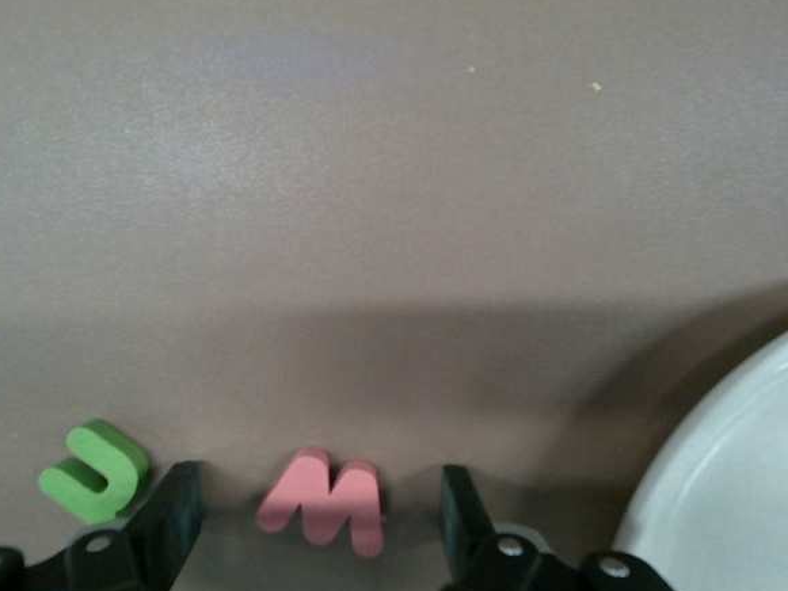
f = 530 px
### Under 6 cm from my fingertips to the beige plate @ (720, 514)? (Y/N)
N

